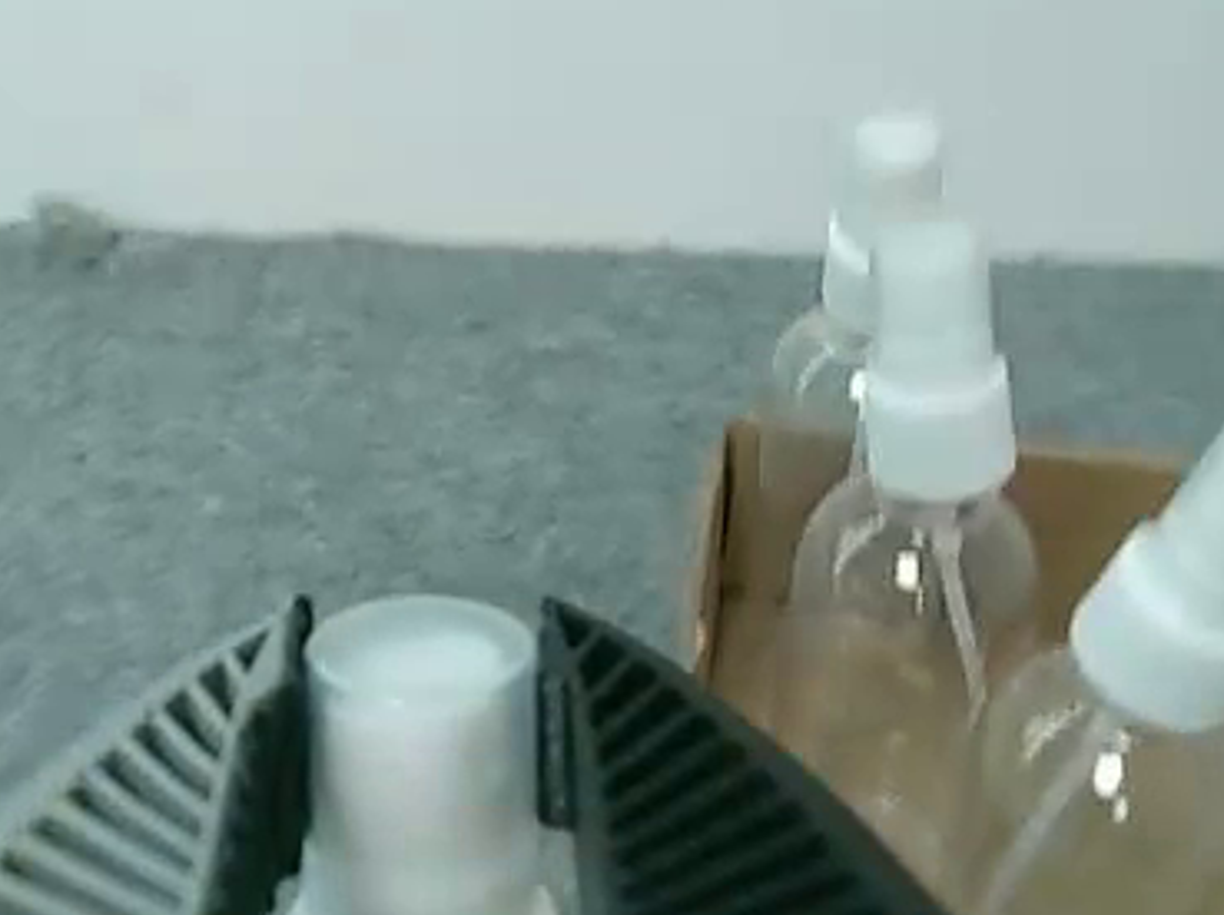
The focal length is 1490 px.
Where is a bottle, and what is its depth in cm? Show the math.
Pixel: (913, 571)
Endpoints: (815, 517), (1033, 574)
Apparent size = √((1033 − 815)² + (574 − 517)²) = 225 px
Actual size ≈ 4.2 cm
Distance = focal length × actual size / apparent size = 1490 × 4.2 / 225 = 27.8 cm
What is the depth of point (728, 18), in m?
0.48
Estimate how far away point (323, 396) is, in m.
0.38
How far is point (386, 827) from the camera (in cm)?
12.2
